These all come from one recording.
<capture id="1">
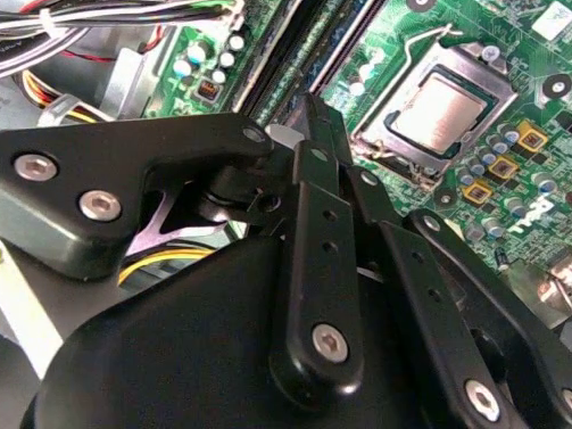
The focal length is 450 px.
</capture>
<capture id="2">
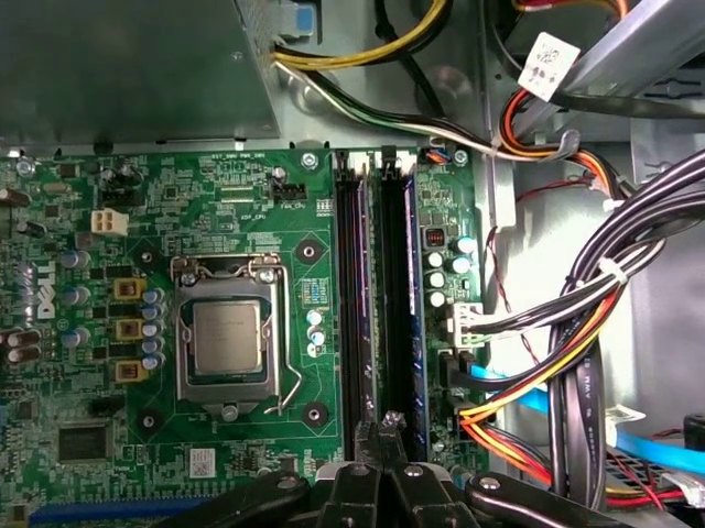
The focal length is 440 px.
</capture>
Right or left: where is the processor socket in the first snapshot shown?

right

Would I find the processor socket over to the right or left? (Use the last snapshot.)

left

